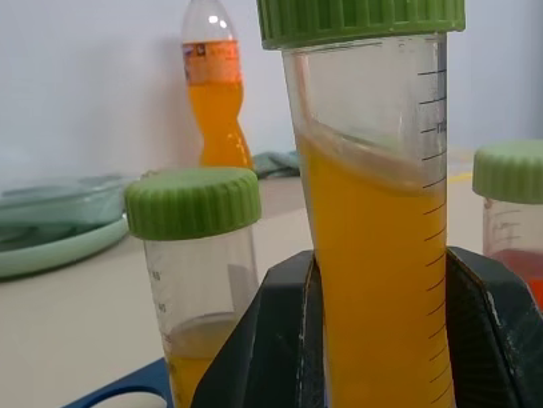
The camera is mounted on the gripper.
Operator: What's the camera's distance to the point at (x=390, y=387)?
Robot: 92 millimetres.
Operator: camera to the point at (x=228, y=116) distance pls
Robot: 595 millimetres.
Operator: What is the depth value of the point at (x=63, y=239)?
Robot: 438 millimetres.
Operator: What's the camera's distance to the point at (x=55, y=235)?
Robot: 449 millimetres.
